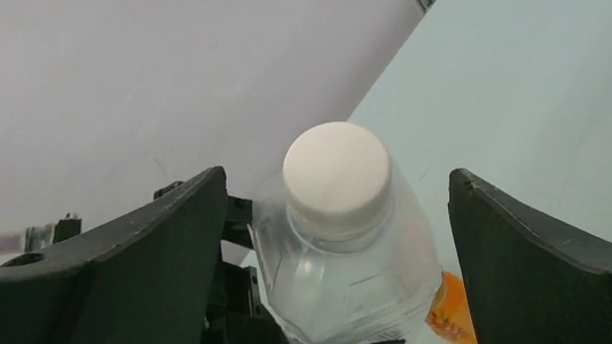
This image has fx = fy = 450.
Operator: Using only one horizontal arrow key, which one, left or right, walks a crosshair from the white cap seen at <338, 162> onto the small orange bottle seen at <450, 320>?
Robot: right
Operator: Leave the leftmost of the two items and take the other. Which one gets taken, the white cap seen at <338, 162> or the small orange bottle seen at <450, 320>?
Robot: the small orange bottle
Operator: Cutting a taut straight cable from the camera to each object, which object, the small orange bottle seen at <450, 320> or the white cap seen at <338, 162>, gets the shorter cable?
Robot: the white cap
